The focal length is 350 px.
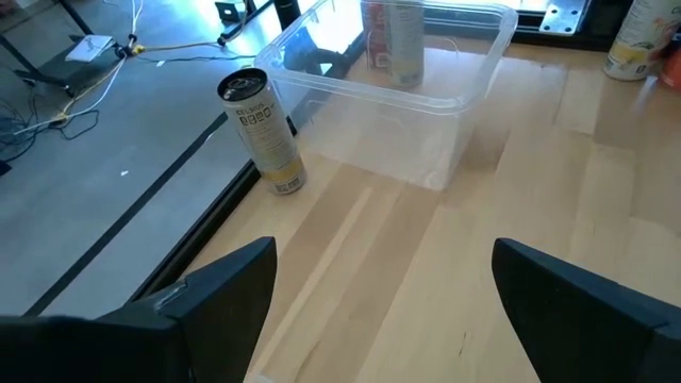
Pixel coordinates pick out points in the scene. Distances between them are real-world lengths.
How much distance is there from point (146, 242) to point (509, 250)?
5.884 ft

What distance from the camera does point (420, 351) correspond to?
1.035 ft

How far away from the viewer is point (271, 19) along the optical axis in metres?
2.738

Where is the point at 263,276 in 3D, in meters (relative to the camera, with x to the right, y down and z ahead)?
(-0.022, 0.022, 0.094)

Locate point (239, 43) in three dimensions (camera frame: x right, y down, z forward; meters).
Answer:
(-0.788, -1.153, 2.607)

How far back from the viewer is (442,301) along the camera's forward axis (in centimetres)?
33.9

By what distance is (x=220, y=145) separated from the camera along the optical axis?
1915 millimetres

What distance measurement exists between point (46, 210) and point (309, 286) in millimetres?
2183

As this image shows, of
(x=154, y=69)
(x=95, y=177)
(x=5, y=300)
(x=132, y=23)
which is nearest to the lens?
(x=5, y=300)

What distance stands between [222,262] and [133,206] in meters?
1.966

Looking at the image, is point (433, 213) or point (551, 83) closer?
point (433, 213)

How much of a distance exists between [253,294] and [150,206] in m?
1.895

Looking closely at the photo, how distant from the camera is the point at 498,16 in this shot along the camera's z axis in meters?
0.387

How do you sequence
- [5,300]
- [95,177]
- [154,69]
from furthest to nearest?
[154,69]
[95,177]
[5,300]

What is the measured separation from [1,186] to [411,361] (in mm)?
2770

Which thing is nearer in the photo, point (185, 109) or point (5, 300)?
point (5, 300)

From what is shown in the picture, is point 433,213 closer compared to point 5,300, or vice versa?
point 433,213

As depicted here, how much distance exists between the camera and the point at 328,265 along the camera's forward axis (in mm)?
385

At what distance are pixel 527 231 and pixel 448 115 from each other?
16.4cm

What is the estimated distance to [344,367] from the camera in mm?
319

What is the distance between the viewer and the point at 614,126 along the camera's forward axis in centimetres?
43.3

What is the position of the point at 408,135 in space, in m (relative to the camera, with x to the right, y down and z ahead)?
(0.068, -0.062, 0.363)

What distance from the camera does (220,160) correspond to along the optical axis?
1.840 m
